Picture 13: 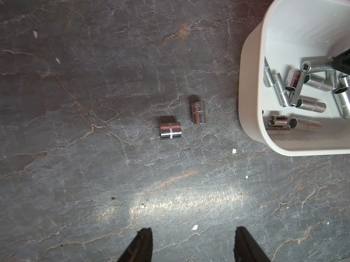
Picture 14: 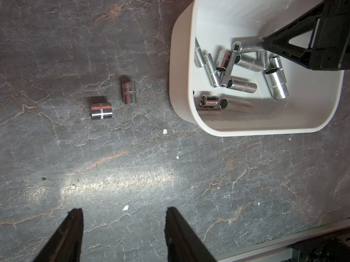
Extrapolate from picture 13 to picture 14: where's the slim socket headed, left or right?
left
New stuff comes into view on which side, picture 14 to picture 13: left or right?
left
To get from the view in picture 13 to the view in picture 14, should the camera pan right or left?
right
